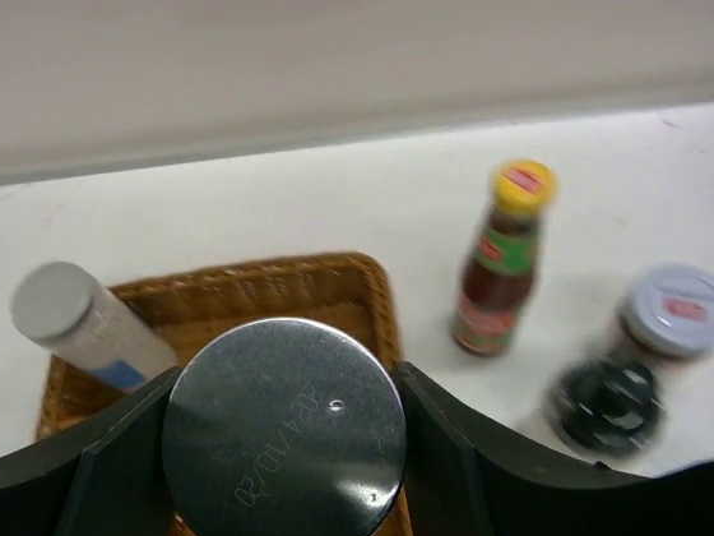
Given the dark-lidded jar at (607,407) and the wicker tray at (338,290), return the one closer to the camera. Answer in JSON.
Answer: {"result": "dark-lidded jar"}
Is the sauce bottle at (500,271) more than 0.07 m wide, edge to edge? Answer in JSON.
Answer: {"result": false}
Estimate the distance from the camera to the white-lidded jar at (64,309). Use meters. Answer in JSON.
Answer: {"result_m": 0.326}
